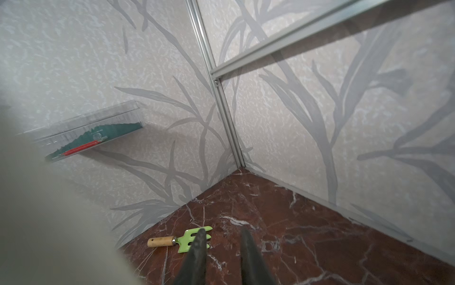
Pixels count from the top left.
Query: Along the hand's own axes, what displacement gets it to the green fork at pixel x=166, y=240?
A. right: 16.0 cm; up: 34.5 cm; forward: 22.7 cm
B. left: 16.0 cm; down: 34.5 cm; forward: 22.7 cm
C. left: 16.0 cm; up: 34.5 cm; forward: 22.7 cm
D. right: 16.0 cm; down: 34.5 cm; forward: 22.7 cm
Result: B
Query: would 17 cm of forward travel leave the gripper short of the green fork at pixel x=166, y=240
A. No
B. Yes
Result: B
